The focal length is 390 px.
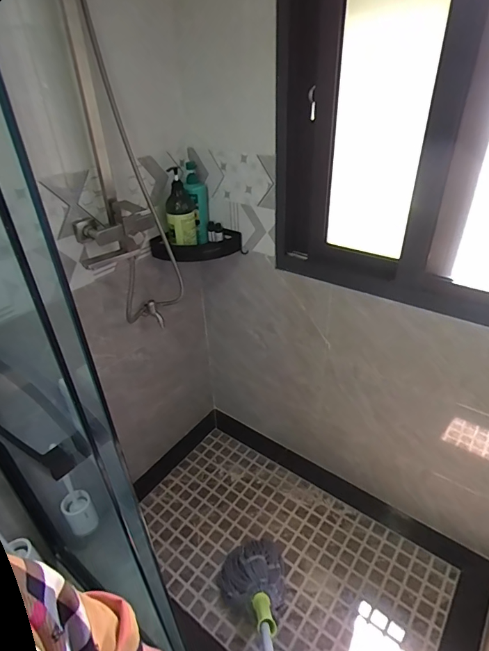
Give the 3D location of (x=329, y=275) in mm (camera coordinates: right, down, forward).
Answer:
(256, -152, 1186)

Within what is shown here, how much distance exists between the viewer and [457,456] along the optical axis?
3.981ft

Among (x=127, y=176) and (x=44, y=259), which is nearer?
(x=44, y=259)

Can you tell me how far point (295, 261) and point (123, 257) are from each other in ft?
1.73

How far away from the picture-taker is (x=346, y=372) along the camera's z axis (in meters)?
1.29

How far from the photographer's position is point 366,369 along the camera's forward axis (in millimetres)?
1250

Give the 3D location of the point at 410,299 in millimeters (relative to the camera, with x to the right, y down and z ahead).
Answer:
(442, -69, 1050)

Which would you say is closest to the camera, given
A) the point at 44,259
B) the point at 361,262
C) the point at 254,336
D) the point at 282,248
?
the point at 44,259

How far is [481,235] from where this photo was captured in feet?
2.98

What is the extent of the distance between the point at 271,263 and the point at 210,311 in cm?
36.1

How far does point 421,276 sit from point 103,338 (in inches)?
37.13

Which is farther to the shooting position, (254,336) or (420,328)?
(254,336)

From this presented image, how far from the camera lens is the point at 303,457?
1.68 metres

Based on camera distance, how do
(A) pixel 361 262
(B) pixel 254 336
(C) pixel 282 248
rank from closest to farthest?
(A) pixel 361 262, (C) pixel 282 248, (B) pixel 254 336

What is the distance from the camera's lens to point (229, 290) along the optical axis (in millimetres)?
1439

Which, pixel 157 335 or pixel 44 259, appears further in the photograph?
pixel 157 335

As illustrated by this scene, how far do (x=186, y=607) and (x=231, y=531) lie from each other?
0.27 metres

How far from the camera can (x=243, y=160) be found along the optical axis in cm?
115.3

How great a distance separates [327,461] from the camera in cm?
162.2

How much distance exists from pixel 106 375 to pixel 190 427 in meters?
0.63

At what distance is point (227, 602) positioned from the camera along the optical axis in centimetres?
120.0

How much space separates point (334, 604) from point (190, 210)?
130.7cm

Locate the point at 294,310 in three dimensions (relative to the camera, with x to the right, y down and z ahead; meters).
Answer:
(0.168, -0.052, 1.313)
